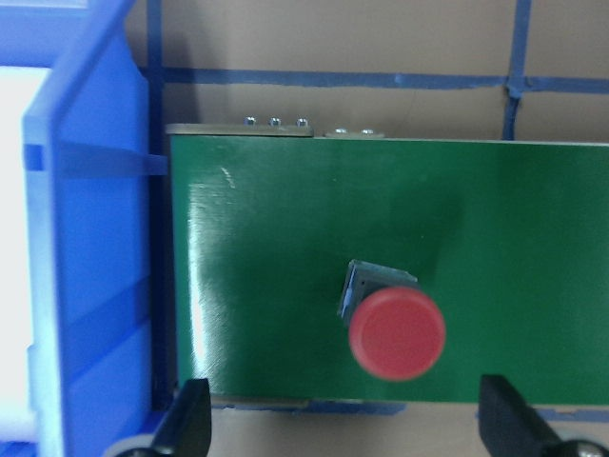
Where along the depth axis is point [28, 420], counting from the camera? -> 11.9 in
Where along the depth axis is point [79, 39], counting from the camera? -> 8.1 in
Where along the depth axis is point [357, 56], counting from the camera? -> 11.8 in
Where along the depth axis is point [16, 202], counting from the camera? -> 11.2 in
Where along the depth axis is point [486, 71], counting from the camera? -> 11.7 in
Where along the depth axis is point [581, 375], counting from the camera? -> 9.8 in
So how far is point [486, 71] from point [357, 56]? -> 3.5 in
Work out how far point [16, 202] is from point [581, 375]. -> 14.2 in
